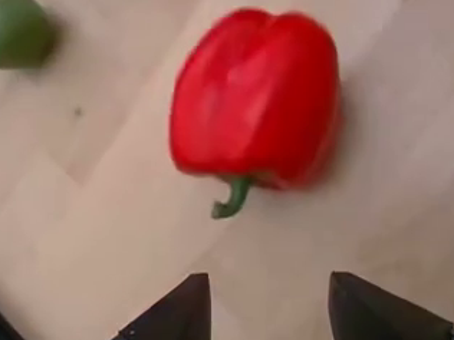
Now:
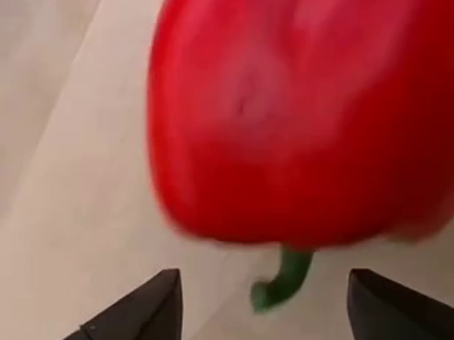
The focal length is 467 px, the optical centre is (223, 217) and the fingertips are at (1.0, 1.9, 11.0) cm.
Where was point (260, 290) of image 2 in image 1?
[217, 208]
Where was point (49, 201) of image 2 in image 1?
[113, 176]
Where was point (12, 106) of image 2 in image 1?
[102, 118]
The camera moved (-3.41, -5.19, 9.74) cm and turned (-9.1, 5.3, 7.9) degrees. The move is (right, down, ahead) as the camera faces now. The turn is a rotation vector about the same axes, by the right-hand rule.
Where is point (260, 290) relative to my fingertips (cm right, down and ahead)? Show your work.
Match in image 1: (217, 208)
Lens distortion: small
Corrected for the turn = (217, 208) rotated by (9.1, -5.3, -7.9) degrees = (167, 137)
Parallax in y = 137 - 290 = -153 px
Pixels from centre = 137 - 217 = -80 px
Depth = (focal length × move down - pixels from centre × move ahead) / parallax = (467 × (-5.19) - (-80) × 9.74) / (-153) = (-2423.73 - (-779.2)) / (-153) = -1644.53 / (-153) = 10.7 cm
Right of the camera = (x - centre x) × depth / focal length = (260 - 223) × 10.7 / 467 = 0.8 cm
Down from the camera = (y - centre y) × depth / focal length = (290 - 217) × 10.7 / 467 = 1.7 cm
Offset = (right, down, depth) - fingertips = (0.8, 1.7, 10.7) - (1.0, 1.9, 11.0) = (-0.2, -0.2, -0.3) cm
Is that point where the fingertips would close? yes
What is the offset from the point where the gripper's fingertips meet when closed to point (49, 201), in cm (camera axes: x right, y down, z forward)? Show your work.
Match in image 1: (113, 176)
Lens distortion: small
Corrected for the turn = (113, 176) rotated by (9.1, -5.3, -7.9) degrees = (53, 117)
Parallax in y = 117 - 201 = -84 px
Pixels from centre = 117 - 217 = -100 px
Depth = (focal length × move down - pixels from centre × move ahead) / parallax = (467 × (-5.19) - (-100) × 9.74) / (-84) = (-2423.73 - (-974)) / (-84) = -1449.73 / (-84) = 17.3 cm
Right of the camera = (x - centre x) × depth / focal length = (49 - 223) × 17.3 / 467 = -6.4 cm
Down from the camera = (y - centre y) × depth / focal length = (201 - 217) × 17.3 / 467 = -0.6 cm
Offset = (right, down, depth) - fingertips = (-6.4, -0.6, 17.3) - (1.0, 1.9, 11.0) = (-7.4, -2.5, 6.3) cm
Is that point where the fingertips would close? no
